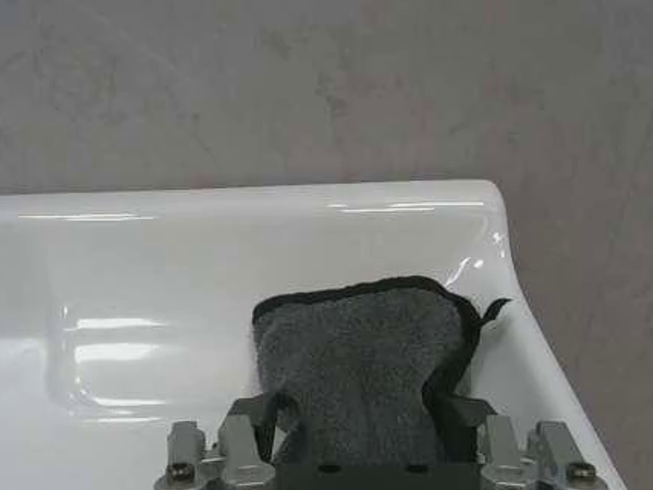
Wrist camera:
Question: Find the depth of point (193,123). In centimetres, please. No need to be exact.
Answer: 28 cm.

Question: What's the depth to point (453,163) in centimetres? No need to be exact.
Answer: 30 cm.

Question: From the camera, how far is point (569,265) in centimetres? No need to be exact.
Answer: 35 cm.

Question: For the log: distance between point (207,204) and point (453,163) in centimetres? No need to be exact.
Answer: 12 cm.

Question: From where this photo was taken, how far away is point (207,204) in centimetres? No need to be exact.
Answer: 29 cm.

